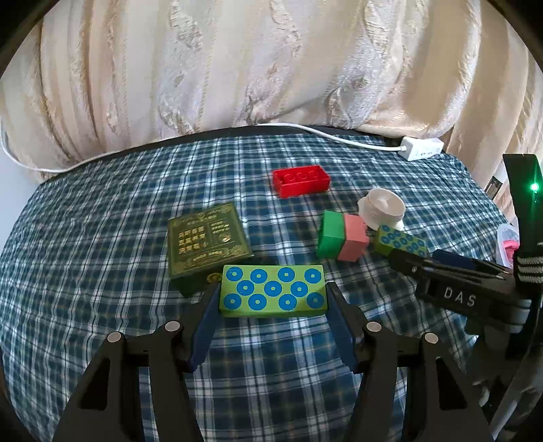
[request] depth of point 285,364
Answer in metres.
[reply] Around 0.13 metres
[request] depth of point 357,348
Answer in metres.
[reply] Around 0.06 metres
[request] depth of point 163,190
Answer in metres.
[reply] Around 0.25 metres
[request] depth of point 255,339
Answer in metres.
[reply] Around 0.14 metres
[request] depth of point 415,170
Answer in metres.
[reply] Around 0.32 metres
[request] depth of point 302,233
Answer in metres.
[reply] Around 0.21 metres
